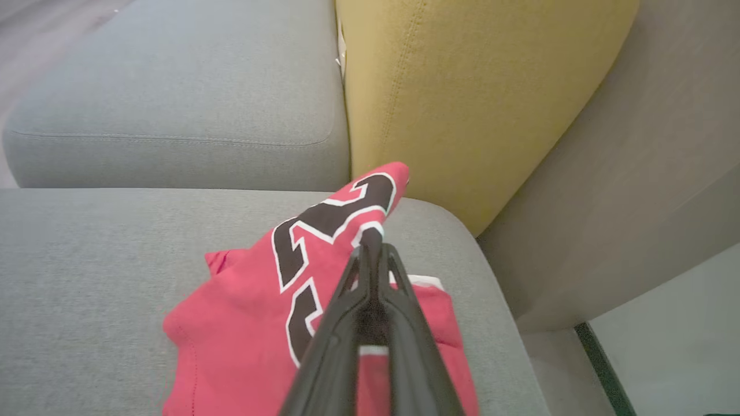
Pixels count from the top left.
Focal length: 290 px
- depth of the back cushion near 462,104: 34.9 cm.
- the point at 673,138 depth from viewpoint: 29.9 cm.
- z offset the point at 331,26 from the point at 567,336: 11.6 cm.
- the point at 285,48 distance to camera: 68.2 cm.
- viewer distance to the point at 607,28: 29.4 cm.
